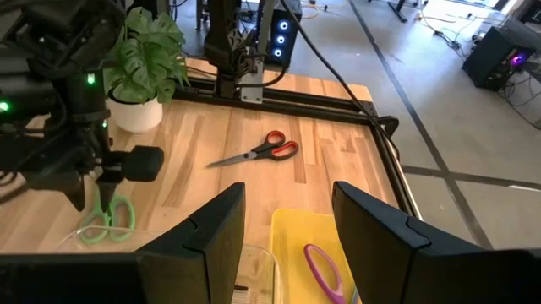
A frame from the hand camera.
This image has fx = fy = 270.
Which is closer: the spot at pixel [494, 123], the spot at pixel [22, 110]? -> The spot at pixel [22, 110].
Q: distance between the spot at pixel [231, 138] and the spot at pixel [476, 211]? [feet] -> ~6.1 feet.
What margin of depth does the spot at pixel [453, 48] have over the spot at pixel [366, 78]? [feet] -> ~3.1 feet.
